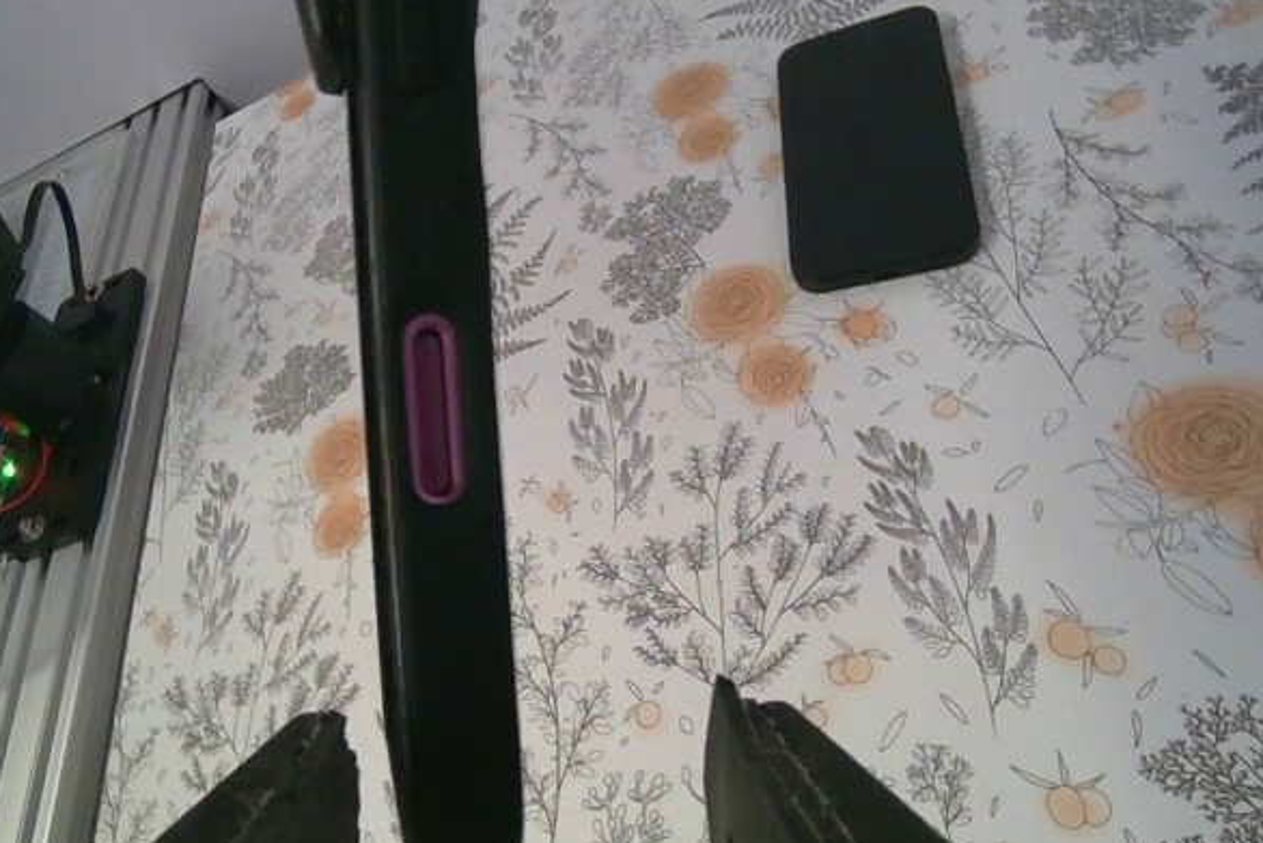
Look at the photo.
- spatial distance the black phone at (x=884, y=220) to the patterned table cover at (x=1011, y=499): 13 centimeters
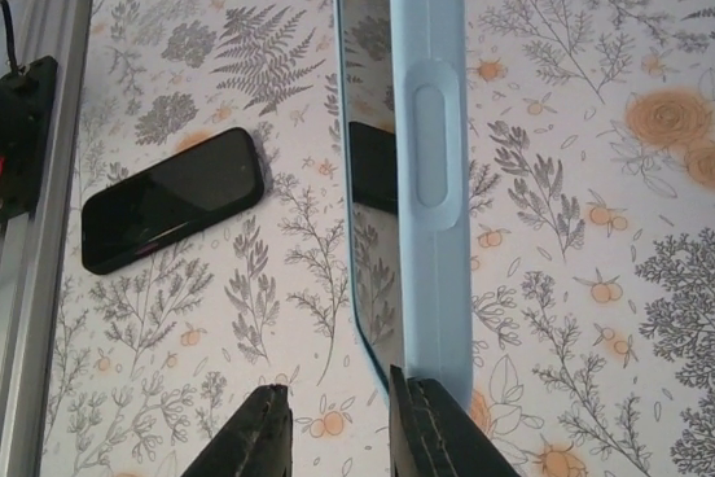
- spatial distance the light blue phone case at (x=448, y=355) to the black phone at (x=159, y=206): 37 centimeters
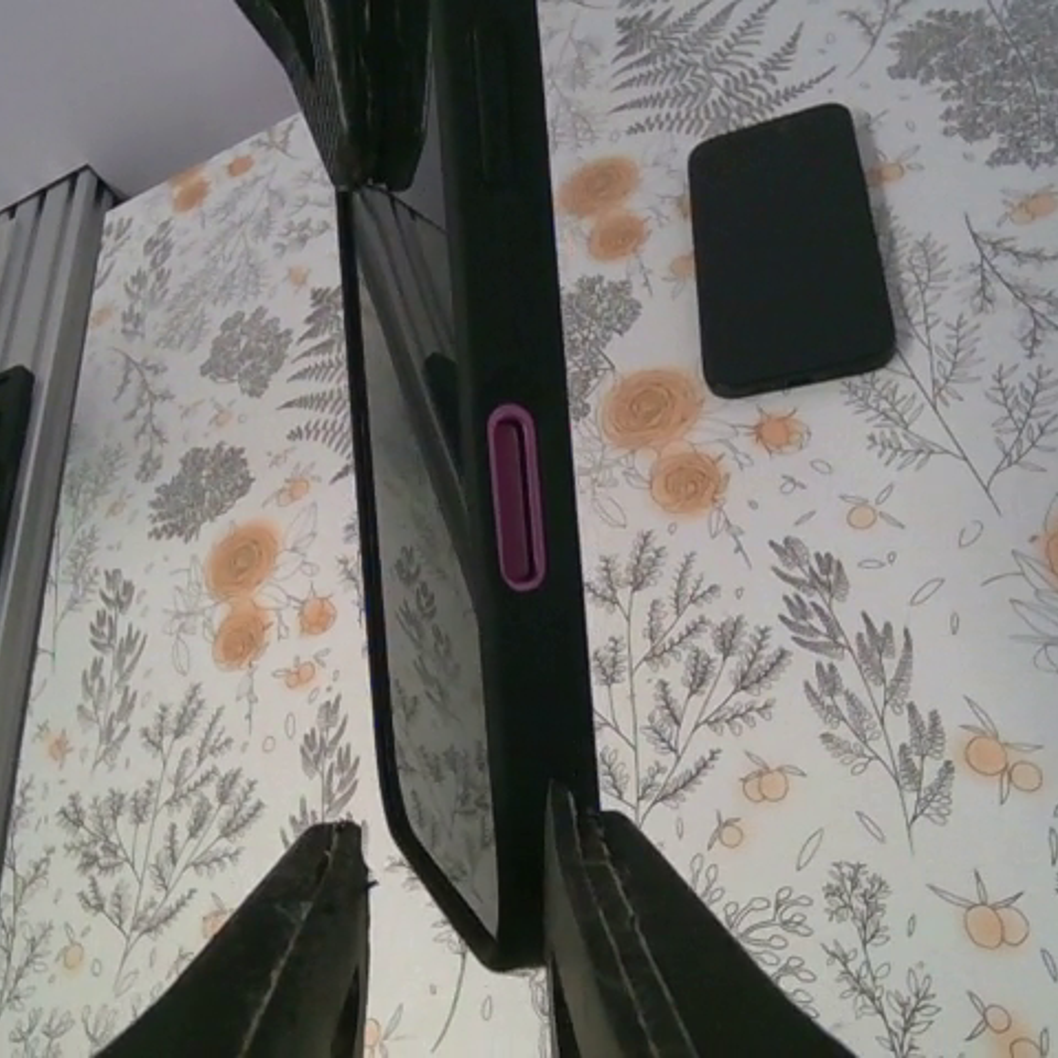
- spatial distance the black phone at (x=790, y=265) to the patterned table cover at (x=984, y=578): 15 centimeters
